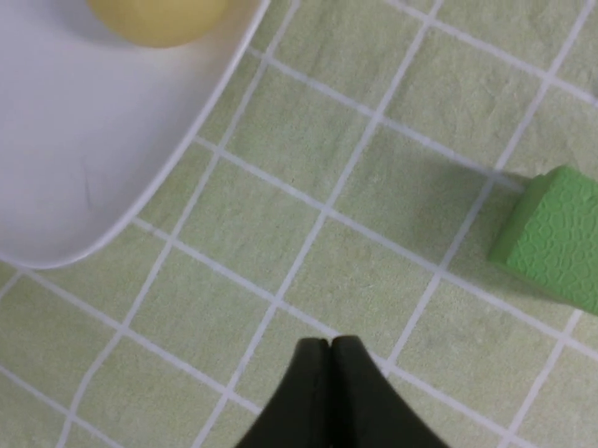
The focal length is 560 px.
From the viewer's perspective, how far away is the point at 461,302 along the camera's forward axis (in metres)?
0.21

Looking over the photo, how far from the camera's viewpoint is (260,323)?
0.22 meters

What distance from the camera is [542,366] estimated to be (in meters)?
0.20

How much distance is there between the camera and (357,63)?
0.22 m

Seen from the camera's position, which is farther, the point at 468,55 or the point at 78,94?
the point at 78,94

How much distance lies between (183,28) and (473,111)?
109 mm

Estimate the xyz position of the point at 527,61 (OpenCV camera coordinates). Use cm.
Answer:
(8.3, -5.9, 20.8)

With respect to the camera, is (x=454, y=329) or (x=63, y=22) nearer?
(x=454, y=329)

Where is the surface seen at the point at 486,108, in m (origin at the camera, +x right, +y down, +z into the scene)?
(0.069, -0.043, 0.209)

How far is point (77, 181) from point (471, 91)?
0.16m

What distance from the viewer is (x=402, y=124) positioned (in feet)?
0.70

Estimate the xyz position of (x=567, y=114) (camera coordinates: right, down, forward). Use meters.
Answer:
(0.097, -0.039, 0.205)

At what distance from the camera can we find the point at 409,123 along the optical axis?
0.21 metres

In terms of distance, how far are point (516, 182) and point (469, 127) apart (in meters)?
0.03

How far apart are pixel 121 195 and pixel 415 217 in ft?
0.37

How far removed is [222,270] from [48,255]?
64 mm

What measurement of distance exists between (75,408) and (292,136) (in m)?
0.14

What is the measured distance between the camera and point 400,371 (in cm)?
20.8

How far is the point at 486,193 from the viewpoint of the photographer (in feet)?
0.68

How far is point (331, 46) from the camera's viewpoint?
219 millimetres

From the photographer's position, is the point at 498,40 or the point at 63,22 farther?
the point at 63,22
